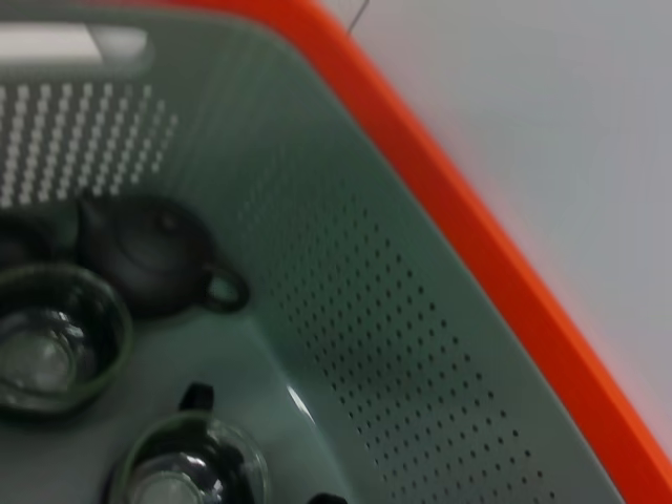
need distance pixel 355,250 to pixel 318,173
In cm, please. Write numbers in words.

five centimetres

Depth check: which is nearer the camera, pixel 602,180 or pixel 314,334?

pixel 602,180

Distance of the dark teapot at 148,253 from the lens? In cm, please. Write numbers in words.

thirty-six centimetres

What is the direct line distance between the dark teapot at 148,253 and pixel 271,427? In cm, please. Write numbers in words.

thirteen centimetres

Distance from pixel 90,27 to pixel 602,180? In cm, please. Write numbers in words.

twenty-three centimetres

